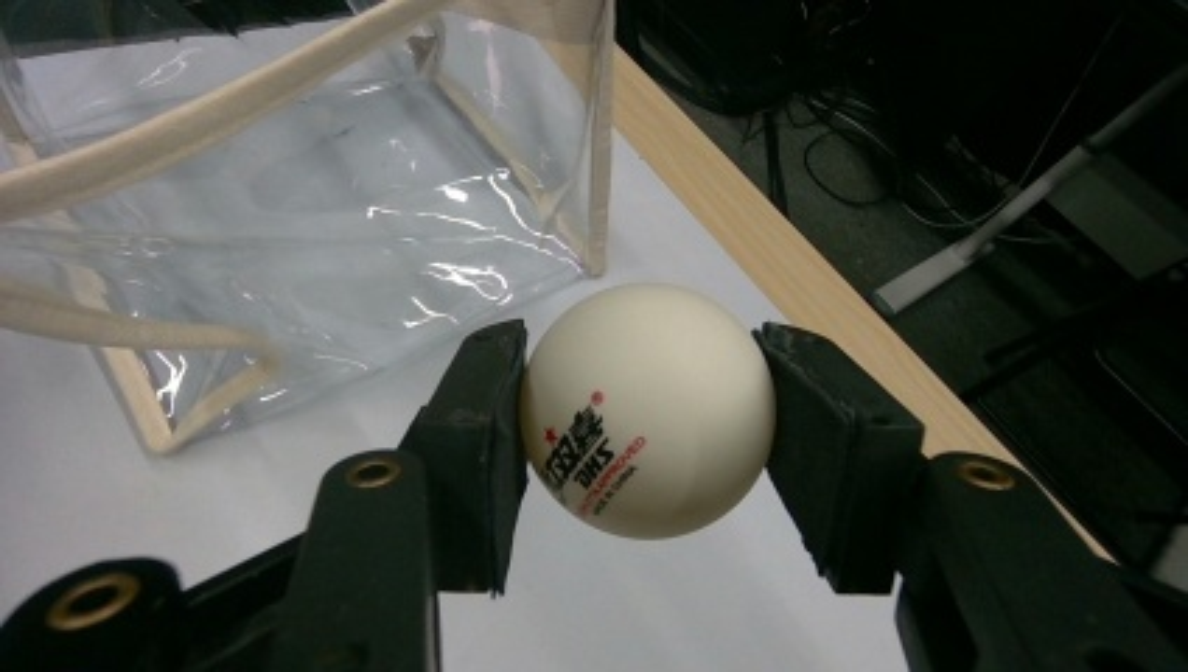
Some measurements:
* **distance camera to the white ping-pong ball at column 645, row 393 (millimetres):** 75
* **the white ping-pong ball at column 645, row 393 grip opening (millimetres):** 34
